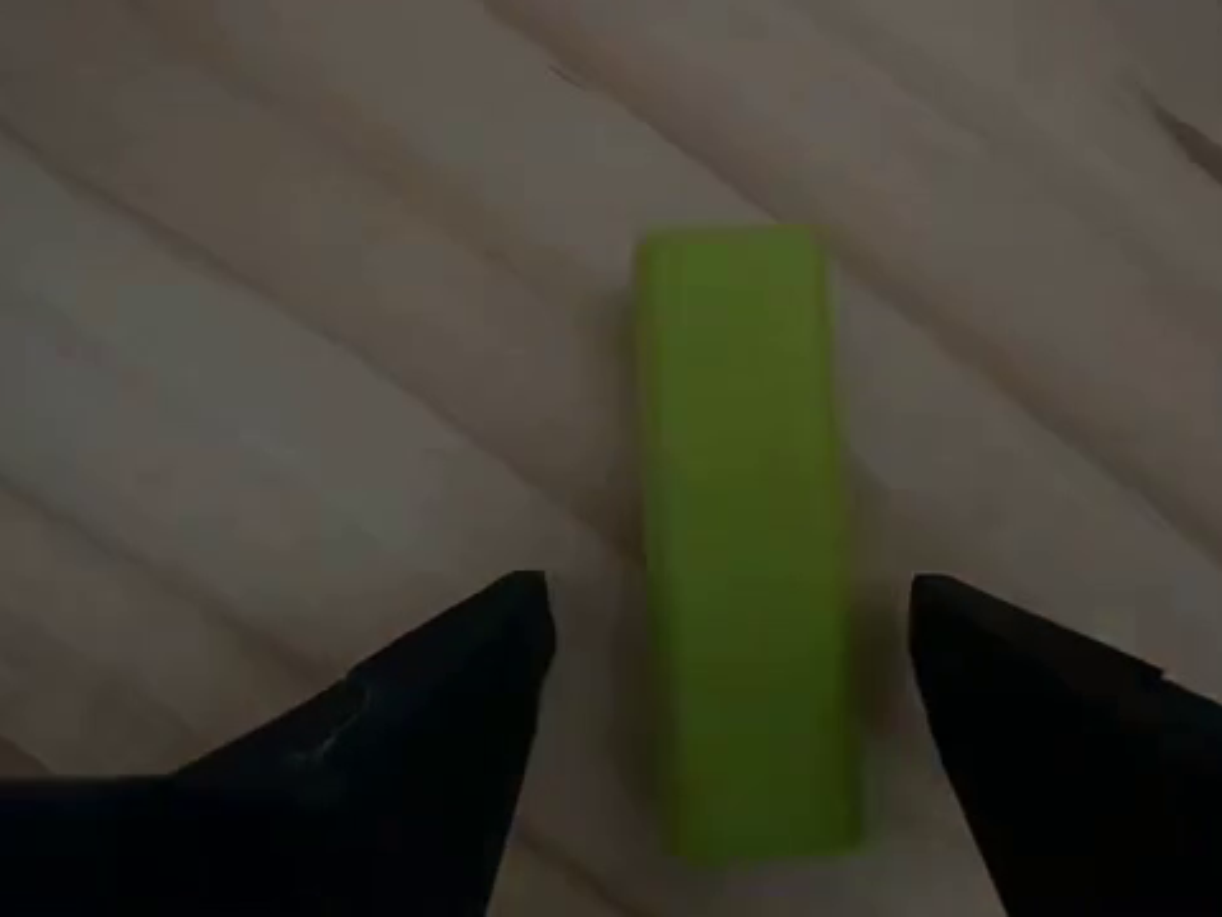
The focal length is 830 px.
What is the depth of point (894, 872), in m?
0.109
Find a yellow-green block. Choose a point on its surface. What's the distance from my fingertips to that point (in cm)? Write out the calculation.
Where the fingertips would meet: at (733, 603), depth ≈ 10.9 cm
Yellow-green block: at (734, 317), depth ≈ 9.9 cm
Ahead = object depth - fingertip depth = 9.9 - 10.9 = -1.0 cm
Right of the fingertips ≈ -0.1 cm
Down from the fingertips ≈ -3.6 cm
Straight-line distance = √(ahead² + right² + down²) = √((-1.0)² + (-0.1)² + (-3.6)²) = 3.7 cm
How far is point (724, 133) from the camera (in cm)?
11.6
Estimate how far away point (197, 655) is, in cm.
10.4
